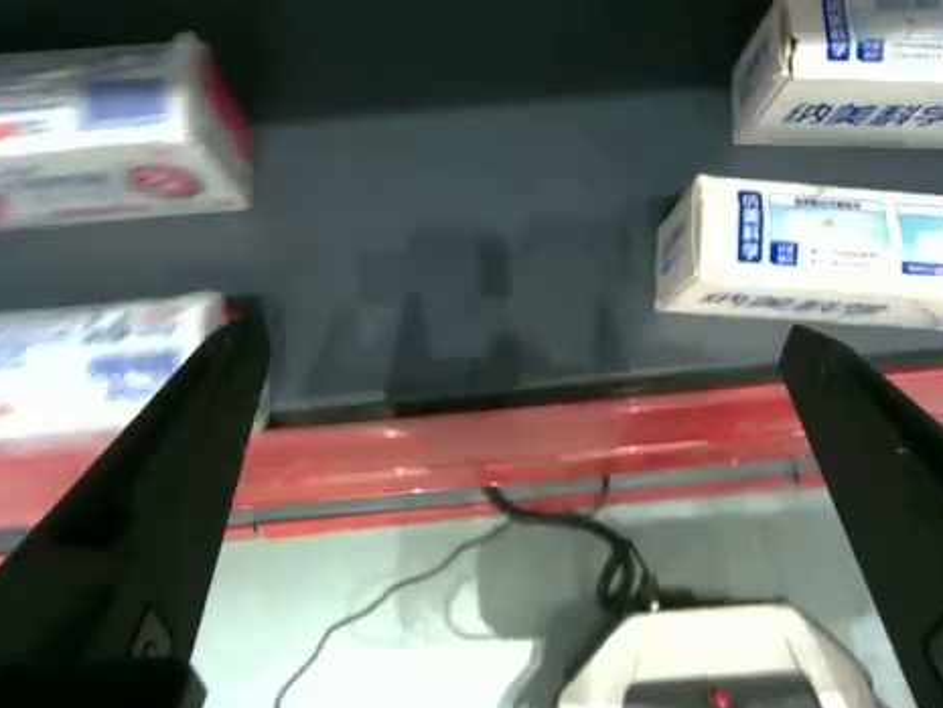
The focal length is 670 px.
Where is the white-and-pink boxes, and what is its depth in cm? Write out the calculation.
Pixel: (25, 132)
Opposite edges: (30, 54), (44, 224)
Apparent span = √((44 - 30)² + (224 - 54)²) = 171 px
True span ≈ 6.8 cm
Distance from the camera = focal length × true span / apparent span = 670 × 6.8 / 171 = 26.6 cm
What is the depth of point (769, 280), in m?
0.238
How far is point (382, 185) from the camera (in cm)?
30.3
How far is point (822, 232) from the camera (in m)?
0.239
